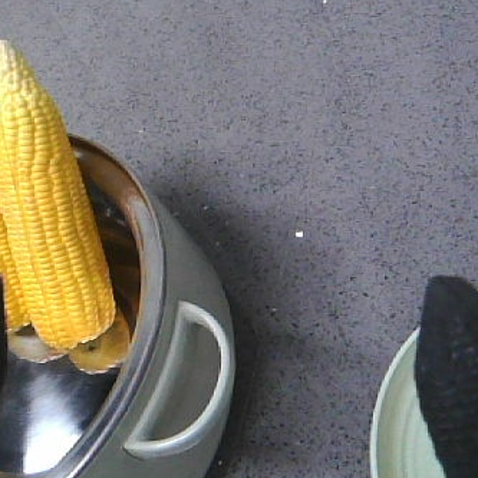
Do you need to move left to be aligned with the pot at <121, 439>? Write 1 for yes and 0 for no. 1
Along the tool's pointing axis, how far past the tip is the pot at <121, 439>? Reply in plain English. Along the tool axis, the pot at <121, 439> sits beyond the tool tip by 149 mm.
